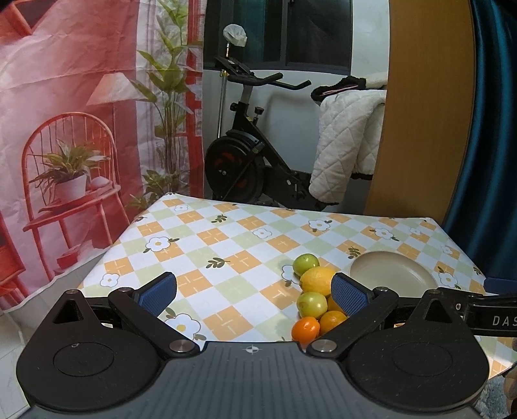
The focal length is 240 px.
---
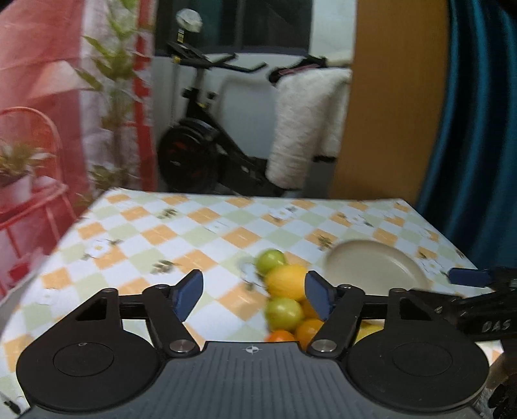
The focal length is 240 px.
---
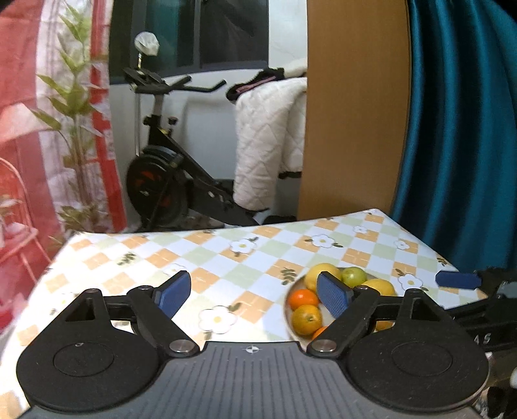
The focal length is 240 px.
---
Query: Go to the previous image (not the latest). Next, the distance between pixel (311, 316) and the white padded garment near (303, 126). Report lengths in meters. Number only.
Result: 0.744
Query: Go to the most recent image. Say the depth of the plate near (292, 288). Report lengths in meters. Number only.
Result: 0.386
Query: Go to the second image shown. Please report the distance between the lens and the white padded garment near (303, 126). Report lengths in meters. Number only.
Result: 0.843
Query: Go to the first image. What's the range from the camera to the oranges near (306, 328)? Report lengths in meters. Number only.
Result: 0.299
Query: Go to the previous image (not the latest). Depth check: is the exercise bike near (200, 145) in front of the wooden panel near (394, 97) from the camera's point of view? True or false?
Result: false
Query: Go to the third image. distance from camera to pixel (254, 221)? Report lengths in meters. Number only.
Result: 1.293
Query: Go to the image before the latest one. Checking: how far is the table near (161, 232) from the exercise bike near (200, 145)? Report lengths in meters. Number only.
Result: 0.919
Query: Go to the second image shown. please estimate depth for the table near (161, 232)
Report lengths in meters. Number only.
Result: 0.449
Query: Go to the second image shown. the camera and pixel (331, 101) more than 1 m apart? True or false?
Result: false
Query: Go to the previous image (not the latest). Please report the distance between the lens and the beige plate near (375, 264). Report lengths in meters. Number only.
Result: 0.393
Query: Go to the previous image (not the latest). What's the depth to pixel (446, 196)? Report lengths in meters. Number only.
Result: 0.566
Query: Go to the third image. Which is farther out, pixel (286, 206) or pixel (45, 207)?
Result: pixel (286, 206)
